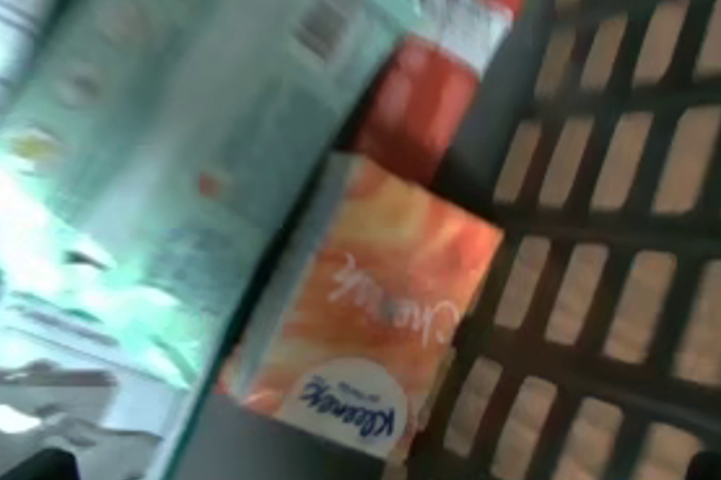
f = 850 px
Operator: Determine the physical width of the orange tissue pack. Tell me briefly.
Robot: The orange tissue pack: about 53 mm.
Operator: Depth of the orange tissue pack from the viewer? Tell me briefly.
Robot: It's about 224 mm away.
